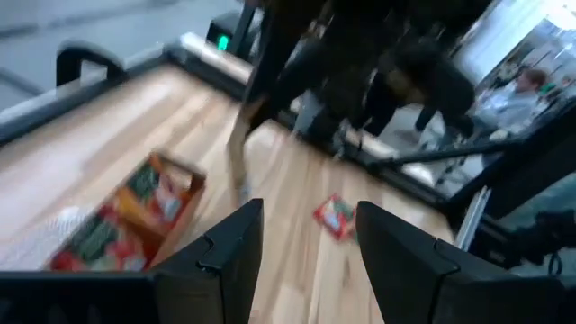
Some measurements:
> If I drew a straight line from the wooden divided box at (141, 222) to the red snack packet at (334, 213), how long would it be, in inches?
approx. 12.4 inches
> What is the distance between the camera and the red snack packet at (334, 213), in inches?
approx. 20.1 inches
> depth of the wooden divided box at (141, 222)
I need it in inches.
approx. 11.4 inches
